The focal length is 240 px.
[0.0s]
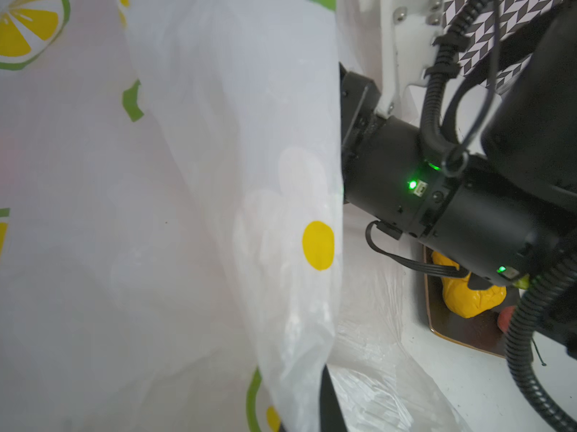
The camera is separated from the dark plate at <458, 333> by 11 inches.
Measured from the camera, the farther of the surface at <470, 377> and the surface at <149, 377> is the surface at <470, 377>.
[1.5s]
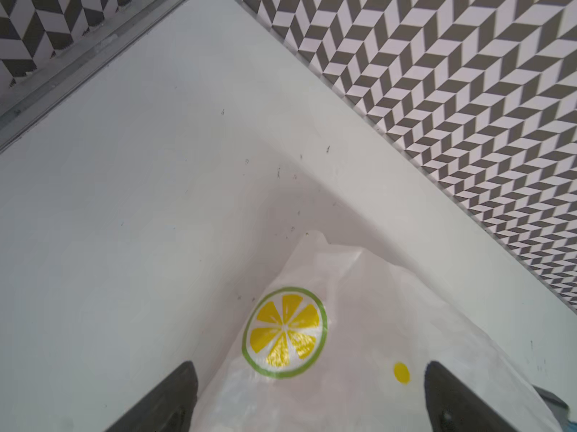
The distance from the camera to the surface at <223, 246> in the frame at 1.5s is 10 inches.
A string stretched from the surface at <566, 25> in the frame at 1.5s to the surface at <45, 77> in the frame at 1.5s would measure 21 inches.
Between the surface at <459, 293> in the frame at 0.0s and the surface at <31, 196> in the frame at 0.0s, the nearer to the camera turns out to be the surface at <31, 196> in the frame at 0.0s.
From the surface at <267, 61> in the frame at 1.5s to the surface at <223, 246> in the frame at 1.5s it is 10 inches.
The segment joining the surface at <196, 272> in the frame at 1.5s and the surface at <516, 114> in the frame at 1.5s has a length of 19 inches.
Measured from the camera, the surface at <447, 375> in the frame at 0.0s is 11 inches away.
